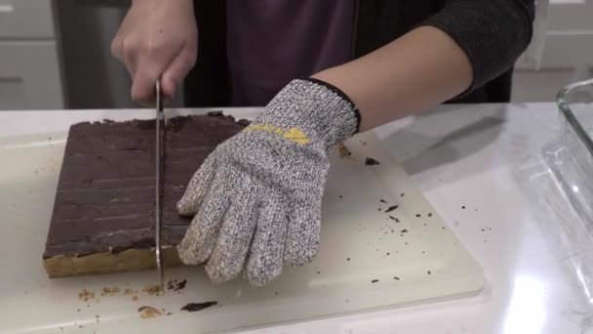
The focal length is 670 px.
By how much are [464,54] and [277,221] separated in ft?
1.07

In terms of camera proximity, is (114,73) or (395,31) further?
(114,73)

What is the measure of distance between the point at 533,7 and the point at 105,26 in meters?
1.05

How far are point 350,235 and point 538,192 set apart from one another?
0.84ft

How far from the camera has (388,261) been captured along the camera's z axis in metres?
0.70

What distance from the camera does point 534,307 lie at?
0.66 meters

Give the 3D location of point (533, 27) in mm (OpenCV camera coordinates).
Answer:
(339, -198, 959)

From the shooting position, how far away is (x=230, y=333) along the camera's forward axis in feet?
2.05

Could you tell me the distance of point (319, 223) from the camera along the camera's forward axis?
63 centimetres

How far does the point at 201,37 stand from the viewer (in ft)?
3.62

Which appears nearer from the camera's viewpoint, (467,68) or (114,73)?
(467,68)

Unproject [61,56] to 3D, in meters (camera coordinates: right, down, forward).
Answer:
(-0.51, -0.24, 1.46)

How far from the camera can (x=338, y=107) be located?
711mm

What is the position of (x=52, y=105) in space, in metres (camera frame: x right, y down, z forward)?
(-0.54, -0.14, 1.50)

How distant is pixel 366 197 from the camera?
0.79m

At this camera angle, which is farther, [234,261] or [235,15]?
[235,15]

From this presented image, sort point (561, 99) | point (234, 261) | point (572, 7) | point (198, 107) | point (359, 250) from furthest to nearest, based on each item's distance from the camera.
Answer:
point (572, 7)
point (198, 107)
point (561, 99)
point (359, 250)
point (234, 261)

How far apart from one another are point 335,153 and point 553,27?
0.86m

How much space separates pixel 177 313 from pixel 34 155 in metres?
0.33

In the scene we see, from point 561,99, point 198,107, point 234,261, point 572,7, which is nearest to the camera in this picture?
point 234,261

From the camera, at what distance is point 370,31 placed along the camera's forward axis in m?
0.97

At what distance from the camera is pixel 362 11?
952 millimetres

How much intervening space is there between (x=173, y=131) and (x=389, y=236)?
29 cm
